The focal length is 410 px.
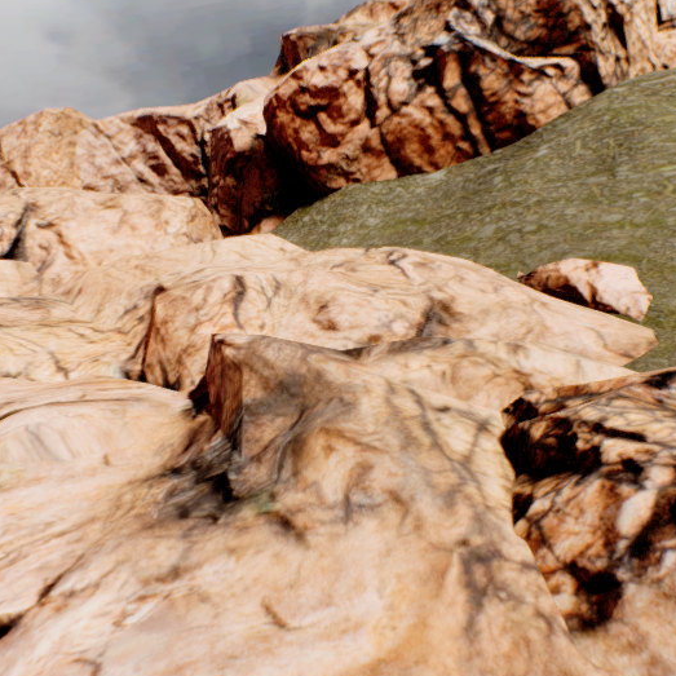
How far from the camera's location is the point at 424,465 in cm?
564

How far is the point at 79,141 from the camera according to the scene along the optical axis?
56.4 metres

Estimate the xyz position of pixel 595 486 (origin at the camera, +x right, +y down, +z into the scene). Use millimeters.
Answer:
(2591, 1498, 4480)

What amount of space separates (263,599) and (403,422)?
10.5 ft

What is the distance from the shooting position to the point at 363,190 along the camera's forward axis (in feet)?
109

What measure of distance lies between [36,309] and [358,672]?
808 inches

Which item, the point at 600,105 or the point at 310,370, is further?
the point at 600,105

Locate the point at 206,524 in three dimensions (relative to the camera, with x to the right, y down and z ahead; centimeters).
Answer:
(-186, 258, 573)

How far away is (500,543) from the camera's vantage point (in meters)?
4.55

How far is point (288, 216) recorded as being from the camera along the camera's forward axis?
36772mm

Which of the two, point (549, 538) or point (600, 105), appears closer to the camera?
point (549, 538)

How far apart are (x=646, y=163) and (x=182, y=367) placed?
23.0 metres

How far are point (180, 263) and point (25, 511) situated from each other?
1446 cm

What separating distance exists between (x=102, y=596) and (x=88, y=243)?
26624mm

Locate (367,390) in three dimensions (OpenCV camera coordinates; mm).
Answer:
(504, 936, 7543)

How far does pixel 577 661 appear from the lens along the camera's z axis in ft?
11.3

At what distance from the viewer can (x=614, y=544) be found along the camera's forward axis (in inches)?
154

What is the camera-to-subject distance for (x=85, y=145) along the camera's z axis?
5618cm

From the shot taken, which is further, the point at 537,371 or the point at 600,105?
the point at 600,105

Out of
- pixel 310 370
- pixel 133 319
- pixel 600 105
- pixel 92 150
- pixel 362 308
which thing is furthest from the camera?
pixel 92 150

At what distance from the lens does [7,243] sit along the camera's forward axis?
24597 millimetres

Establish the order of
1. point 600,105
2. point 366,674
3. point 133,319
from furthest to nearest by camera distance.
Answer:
point 600,105 > point 133,319 > point 366,674

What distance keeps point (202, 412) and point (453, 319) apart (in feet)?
23.4
